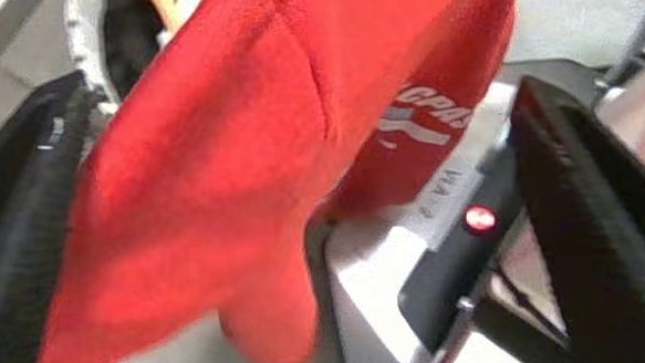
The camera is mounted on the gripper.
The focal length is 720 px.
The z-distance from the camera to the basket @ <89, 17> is 78 centimeters.
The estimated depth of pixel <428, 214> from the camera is 80 centimeters.
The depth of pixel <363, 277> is 78 centimeters.
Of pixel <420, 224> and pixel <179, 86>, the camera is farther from pixel <420, 224>.
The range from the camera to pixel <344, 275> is 79 centimeters.
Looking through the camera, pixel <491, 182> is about 80 centimeters away.
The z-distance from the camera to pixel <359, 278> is 78 centimeters.
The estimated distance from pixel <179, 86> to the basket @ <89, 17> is 70 centimeters.
